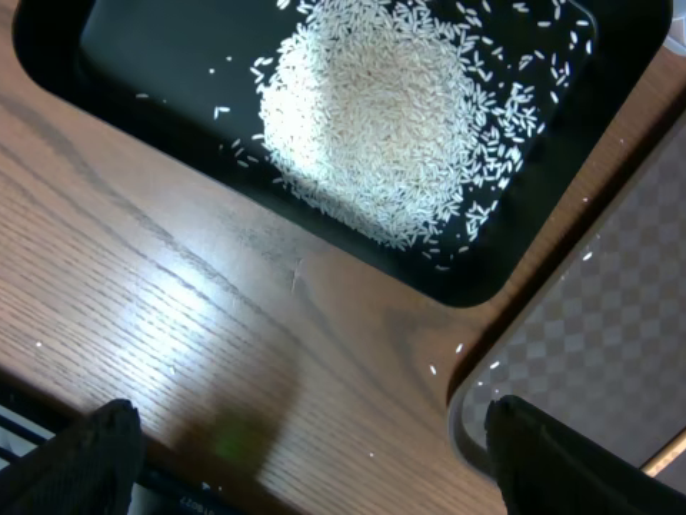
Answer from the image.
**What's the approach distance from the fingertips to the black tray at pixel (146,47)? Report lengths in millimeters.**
The black tray at pixel (146,47): 203 mm.

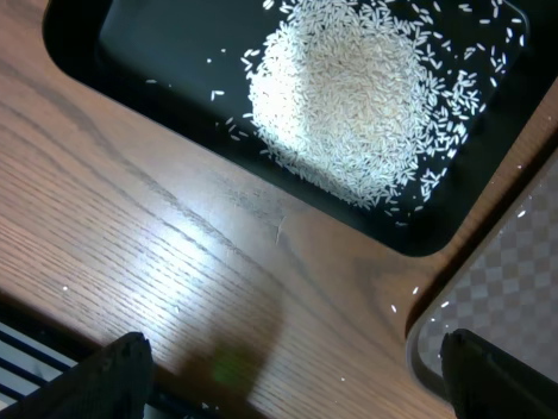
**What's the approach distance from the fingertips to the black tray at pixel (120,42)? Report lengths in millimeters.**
The black tray at pixel (120,42): 201 mm.

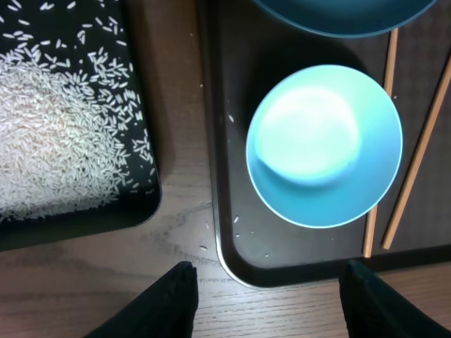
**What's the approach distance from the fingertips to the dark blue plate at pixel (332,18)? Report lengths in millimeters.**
The dark blue plate at pixel (332,18): 189 mm.

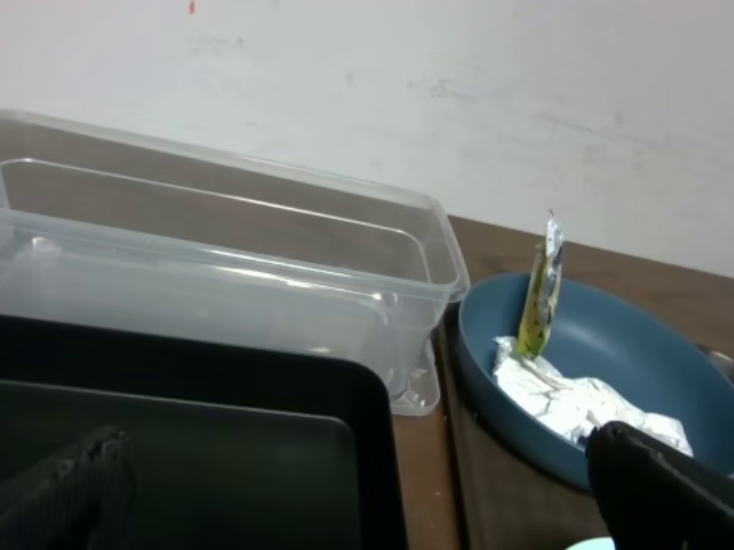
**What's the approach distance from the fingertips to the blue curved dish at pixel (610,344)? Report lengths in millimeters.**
The blue curved dish at pixel (610,344): 274 mm.

